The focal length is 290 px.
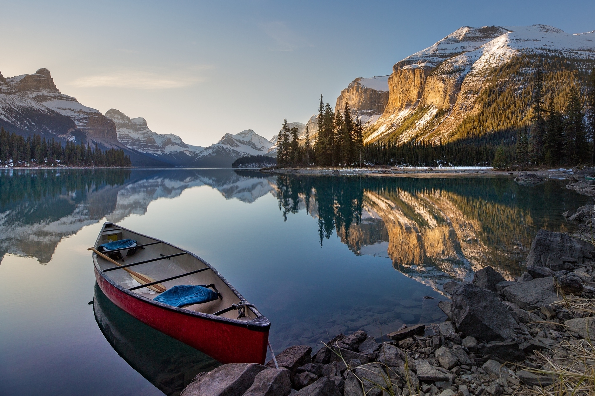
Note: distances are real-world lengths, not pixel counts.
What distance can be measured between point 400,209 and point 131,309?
72.8 feet

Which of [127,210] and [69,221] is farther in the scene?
[127,210]

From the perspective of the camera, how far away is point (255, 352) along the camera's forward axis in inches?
202

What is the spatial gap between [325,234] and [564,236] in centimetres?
1112

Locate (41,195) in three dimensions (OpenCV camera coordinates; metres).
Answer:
(-31.27, -0.27, 35.66)

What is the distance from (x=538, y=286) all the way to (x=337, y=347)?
5.67 metres

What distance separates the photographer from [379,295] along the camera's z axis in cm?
919

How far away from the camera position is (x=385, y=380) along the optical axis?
4.52 metres

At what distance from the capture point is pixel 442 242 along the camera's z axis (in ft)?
49.3

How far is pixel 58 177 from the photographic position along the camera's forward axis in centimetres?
7539

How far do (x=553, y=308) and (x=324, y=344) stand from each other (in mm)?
5273

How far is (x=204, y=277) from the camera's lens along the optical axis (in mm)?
8585

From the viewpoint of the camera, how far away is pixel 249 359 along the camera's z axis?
5244 millimetres

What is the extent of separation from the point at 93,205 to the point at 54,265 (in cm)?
2095

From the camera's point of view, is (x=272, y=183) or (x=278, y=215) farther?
(x=272, y=183)

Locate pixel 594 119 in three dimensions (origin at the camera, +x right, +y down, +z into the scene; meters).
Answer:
(68.94, -18.24, 67.75)

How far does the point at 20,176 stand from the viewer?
71519 millimetres

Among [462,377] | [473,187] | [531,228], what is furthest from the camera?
[473,187]

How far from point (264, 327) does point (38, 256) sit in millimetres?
14328

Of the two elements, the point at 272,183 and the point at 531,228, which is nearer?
the point at 531,228

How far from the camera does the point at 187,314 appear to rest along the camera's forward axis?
585 centimetres

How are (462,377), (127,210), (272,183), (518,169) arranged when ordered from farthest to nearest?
1. (518,169)
2. (272,183)
3. (127,210)
4. (462,377)

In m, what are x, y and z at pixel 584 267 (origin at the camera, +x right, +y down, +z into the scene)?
(9.19, 2.24, 9.37)
